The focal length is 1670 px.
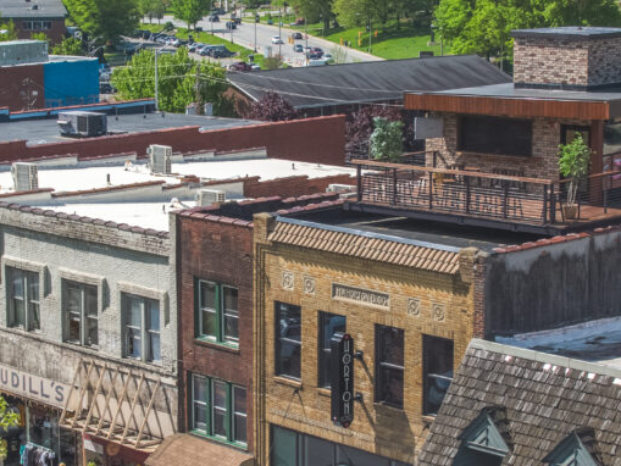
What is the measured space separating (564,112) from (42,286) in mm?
16134

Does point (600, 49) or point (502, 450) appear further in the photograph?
point (600, 49)

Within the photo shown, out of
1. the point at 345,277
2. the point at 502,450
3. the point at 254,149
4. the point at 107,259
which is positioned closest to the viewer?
the point at 502,450

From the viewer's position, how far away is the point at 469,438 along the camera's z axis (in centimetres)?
3232

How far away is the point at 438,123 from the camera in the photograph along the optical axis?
43.9 m

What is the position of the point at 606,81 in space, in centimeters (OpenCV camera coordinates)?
(774, -396, 4368)

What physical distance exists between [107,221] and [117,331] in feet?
10.0

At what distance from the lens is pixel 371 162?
140 feet

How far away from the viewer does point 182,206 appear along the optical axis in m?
47.3

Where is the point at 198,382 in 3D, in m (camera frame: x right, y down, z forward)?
(-2.91, 3.87, 43.03)

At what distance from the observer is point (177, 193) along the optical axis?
51422 mm

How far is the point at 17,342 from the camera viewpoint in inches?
1931

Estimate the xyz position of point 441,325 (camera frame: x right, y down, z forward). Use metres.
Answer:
(2.80, 1.98, 35.82)

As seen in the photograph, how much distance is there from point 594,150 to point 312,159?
28.7 metres

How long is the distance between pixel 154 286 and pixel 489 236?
30.5 ft

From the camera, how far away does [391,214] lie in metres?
42.7

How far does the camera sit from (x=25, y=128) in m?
71.6

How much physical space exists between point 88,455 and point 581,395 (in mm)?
19989

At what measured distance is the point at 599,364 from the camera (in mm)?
31482

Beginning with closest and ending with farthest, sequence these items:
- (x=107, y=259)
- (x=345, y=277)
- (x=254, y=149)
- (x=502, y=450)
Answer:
1. (x=502, y=450)
2. (x=345, y=277)
3. (x=107, y=259)
4. (x=254, y=149)

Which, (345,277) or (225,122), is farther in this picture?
(225,122)

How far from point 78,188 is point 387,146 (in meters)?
11.5

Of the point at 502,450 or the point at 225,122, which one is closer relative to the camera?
the point at 502,450
